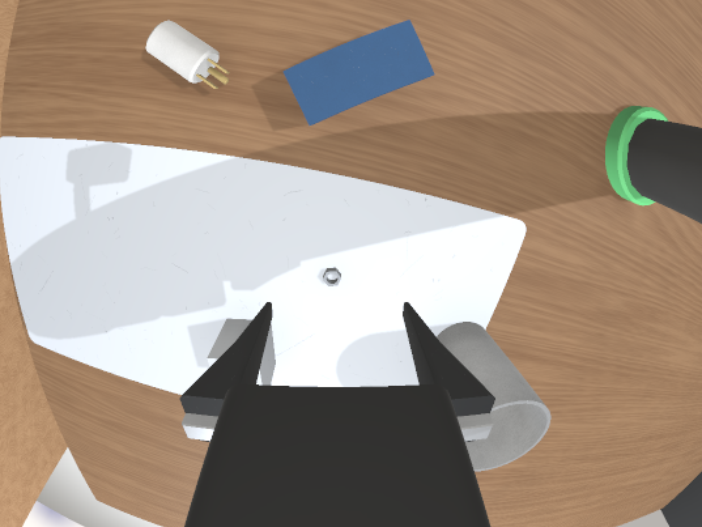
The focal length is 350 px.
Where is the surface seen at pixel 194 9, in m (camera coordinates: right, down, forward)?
(-0.112, -0.185, 0.188)

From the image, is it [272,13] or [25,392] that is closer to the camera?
[272,13]

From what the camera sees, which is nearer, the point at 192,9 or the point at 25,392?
the point at 192,9

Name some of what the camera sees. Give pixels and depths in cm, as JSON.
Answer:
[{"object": "nut", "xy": [332, 281], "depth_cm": 27.7}, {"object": "plug", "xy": [184, 54], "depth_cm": 17.8}, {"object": "cup", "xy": [507, 390], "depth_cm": 20.5}, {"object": "block", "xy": [358, 71], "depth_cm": 17.9}]

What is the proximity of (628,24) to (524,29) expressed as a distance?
0.395 feet

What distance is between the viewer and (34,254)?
0.856ft

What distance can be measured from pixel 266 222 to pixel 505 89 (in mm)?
208

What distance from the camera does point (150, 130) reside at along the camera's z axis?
0.224 meters

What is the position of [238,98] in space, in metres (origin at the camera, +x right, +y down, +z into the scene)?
(-0.079, -0.117, 0.220)

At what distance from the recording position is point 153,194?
0.804 feet

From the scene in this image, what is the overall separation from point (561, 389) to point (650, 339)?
146 millimetres

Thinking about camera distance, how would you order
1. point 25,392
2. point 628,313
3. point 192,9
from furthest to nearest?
point 25,392, point 628,313, point 192,9

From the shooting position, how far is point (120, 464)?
1.354 ft

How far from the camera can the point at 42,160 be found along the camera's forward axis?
0.223m

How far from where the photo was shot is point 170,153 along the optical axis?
23.3cm

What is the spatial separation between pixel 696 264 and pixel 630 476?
569mm

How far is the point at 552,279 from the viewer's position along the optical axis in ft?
0.938

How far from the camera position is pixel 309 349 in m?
0.309
